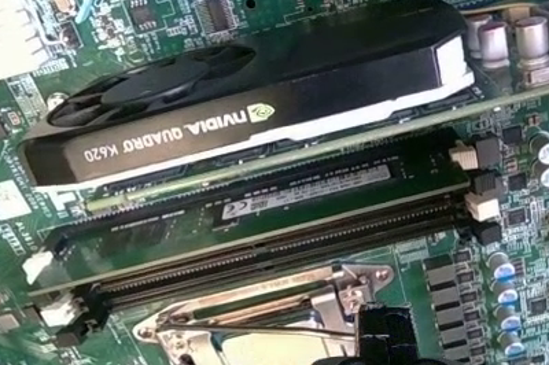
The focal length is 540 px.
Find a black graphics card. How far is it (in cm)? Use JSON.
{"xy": [312, 77], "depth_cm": 9.6}
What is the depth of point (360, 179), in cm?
16.5
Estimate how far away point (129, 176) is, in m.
0.102
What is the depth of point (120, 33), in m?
0.158
